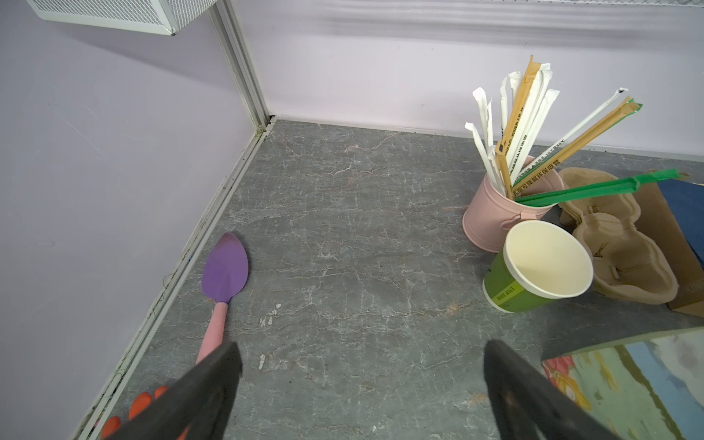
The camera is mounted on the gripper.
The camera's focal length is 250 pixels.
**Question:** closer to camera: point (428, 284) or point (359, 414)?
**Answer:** Point (359, 414)

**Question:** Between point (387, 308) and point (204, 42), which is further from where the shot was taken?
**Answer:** Point (204, 42)

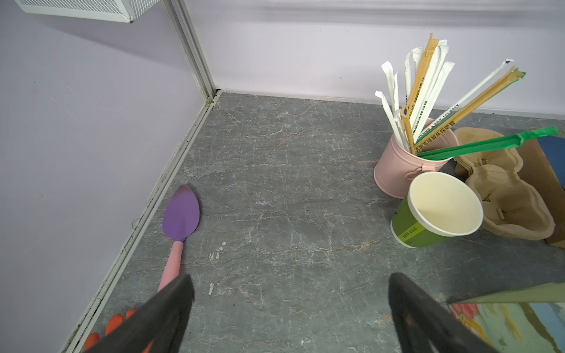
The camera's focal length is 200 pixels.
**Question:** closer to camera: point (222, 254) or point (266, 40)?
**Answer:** Point (222, 254)

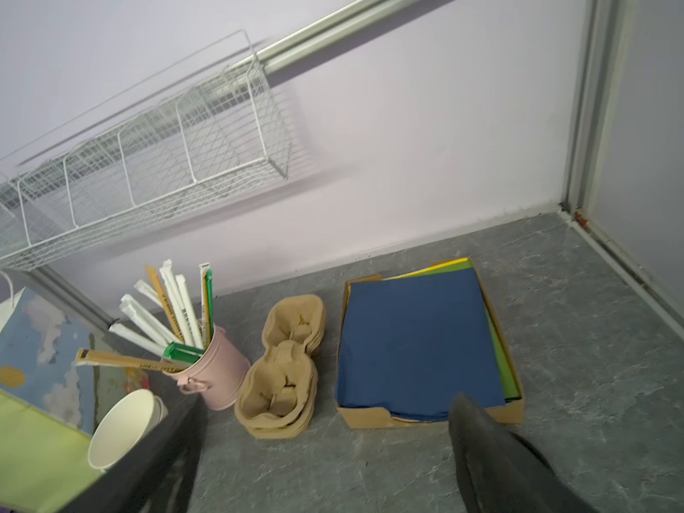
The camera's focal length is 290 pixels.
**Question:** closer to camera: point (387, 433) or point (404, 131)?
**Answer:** Point (387, 433)

